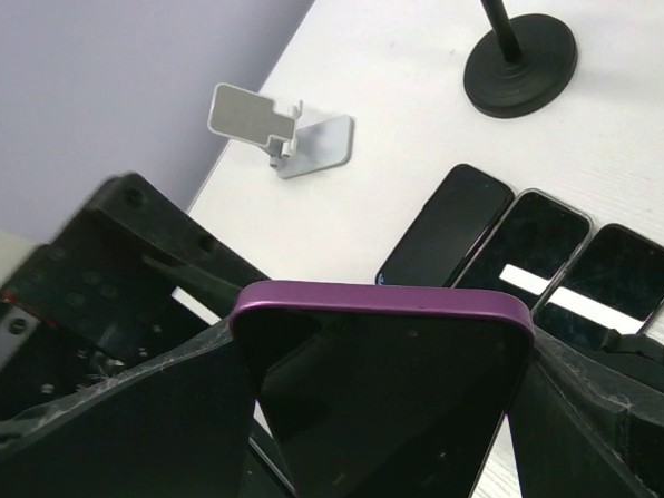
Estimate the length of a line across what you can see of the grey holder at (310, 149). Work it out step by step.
Physical span ≈ 15.9 cm
Opposite edges: (208, 120), (350, 154)
Span in the image = sqrt((350 - 208)^2 + (154 - 120)^2) = 146 px
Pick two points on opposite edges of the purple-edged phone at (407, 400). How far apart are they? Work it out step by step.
Physical span ≈ 6.5 cm
Opposite edges: (258, 394), (507, 405)
Span in the image = sqrt((507 - 258)^2 + (405 - 394)^2) = 249 px
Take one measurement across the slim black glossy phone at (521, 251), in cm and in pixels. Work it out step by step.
Physical span ≈ 6.9 cm
Opposite edges: (494, 232), (558, 277)
Span in the image = sqrt((558 - 494)^2 + (277 - 232)^2) = 78 px
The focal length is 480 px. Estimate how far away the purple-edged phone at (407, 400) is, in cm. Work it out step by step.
Depth = focal length * physical span / span in the image = 480 * 6.5 / 249 = 12.5 cm
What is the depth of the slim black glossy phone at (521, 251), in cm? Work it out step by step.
Depth = focal length * physical span / span in the image = 480 * 6.9 / 78 = 42.5 cm
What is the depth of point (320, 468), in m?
0.152
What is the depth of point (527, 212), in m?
0.422
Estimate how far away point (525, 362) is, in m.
0.116
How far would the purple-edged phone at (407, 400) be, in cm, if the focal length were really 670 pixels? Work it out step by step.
Depth = focal length * physical span / span in the image = 670 * 6.5 / 249 = 17.5 cm
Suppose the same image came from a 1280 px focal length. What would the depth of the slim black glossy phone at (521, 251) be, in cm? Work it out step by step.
Depth = focal length * physical span / span in the image = 1280 * 6.9 / 78 = 113.2 cm
